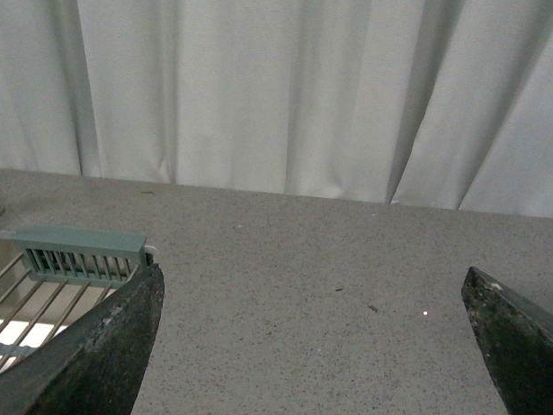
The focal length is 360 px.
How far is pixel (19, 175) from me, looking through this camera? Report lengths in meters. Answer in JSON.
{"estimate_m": 0.677}
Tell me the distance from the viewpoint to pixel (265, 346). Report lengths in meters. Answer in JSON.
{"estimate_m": 0.394}
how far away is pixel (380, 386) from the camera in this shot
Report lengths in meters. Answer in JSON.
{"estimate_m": 0.364}
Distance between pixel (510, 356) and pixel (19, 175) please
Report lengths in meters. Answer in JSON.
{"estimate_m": 0.812}
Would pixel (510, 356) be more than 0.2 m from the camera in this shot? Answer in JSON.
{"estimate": false}
